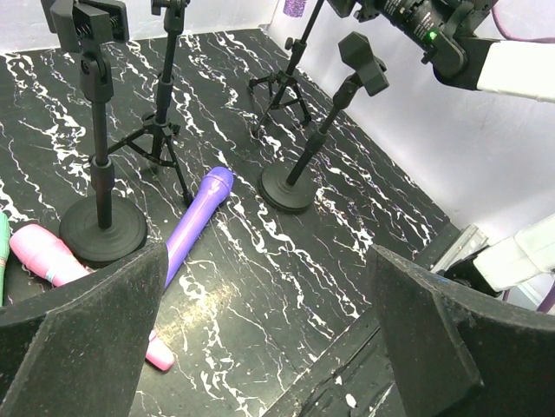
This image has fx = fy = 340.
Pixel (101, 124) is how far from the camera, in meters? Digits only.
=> 0.309
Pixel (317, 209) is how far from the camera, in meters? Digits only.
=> 0.629
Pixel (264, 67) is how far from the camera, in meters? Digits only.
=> 0.827
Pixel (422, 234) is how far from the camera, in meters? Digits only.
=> 0.694
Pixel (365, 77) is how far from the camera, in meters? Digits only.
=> 0.421
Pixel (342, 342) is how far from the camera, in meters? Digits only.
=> 0.504
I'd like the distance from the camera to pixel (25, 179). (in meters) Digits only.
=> 0.466
